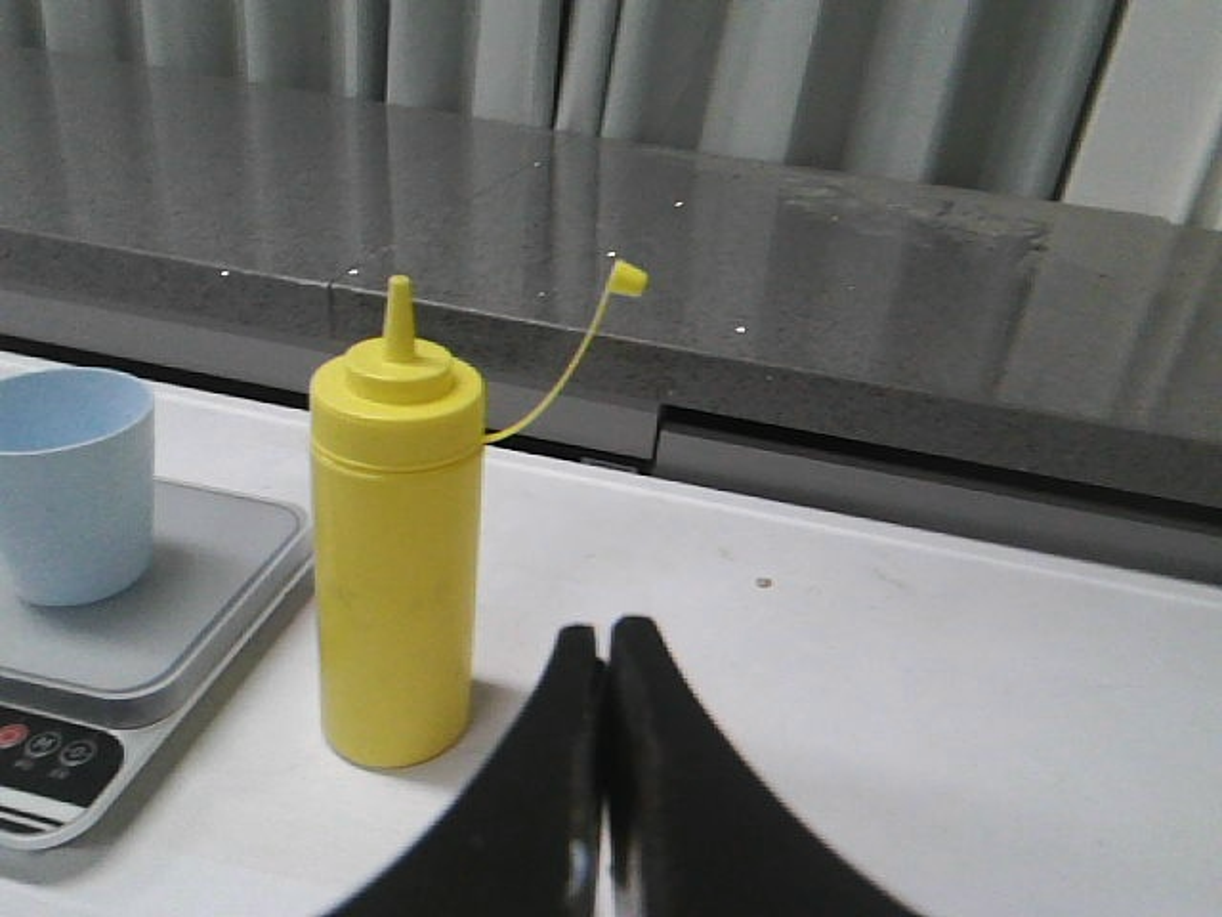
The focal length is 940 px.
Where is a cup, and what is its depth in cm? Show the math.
Position in the image: (73, 425)
Edge pixels: (76, 369), (76, 604)
Apparent size = 604 - 369 = 235 px
True size: about 10.2 cm
Distance = focal length * true size / apparent size = 940 * 10.2 / 235 = 40.8 cm
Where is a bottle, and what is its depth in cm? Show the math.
Position in the image: (396, 405)
Edge pixels: (316, 521), (478, 521)
Apparent size = 478 - 316 = 162 px
True size: about 5.9 cm
Distance = focal length * true size / apparent size = 940 * 5.9 / 162 = 34.2 cm
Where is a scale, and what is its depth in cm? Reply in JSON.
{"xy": [104, 677], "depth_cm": 37.0}
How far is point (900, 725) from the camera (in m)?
0.440
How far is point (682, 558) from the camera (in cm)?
54.2
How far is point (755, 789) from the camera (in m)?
0.077
